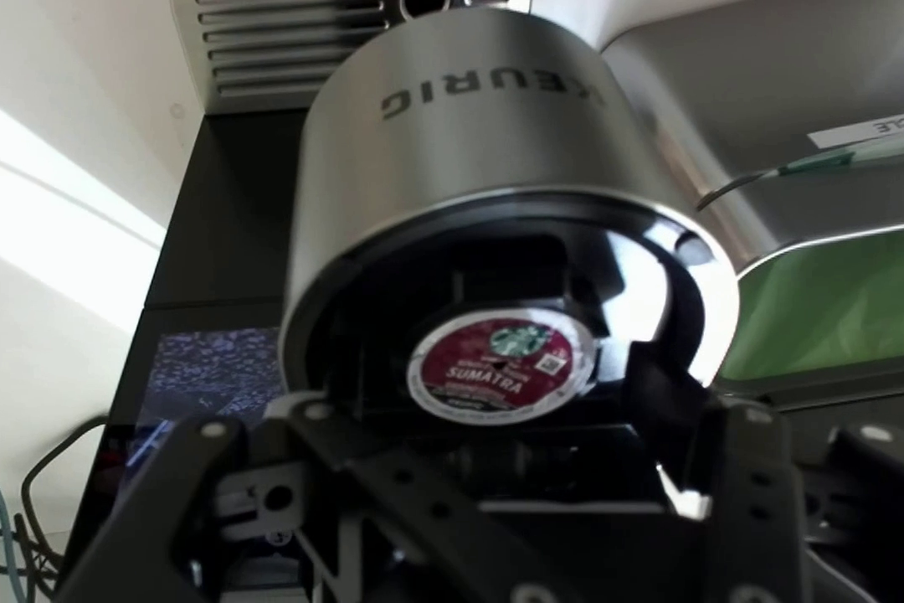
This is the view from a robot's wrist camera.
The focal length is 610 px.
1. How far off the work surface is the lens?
391 mm
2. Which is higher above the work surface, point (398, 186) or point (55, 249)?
point (398, 186)
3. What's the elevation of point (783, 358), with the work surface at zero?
193 mm
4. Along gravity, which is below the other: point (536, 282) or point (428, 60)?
point (428, 60)
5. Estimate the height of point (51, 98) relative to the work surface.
0 mm
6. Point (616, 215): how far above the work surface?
288 mm
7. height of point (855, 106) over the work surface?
127 mm
